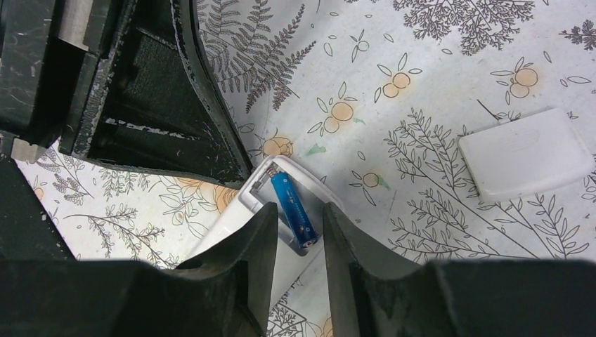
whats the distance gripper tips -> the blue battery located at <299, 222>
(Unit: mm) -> 8 mm
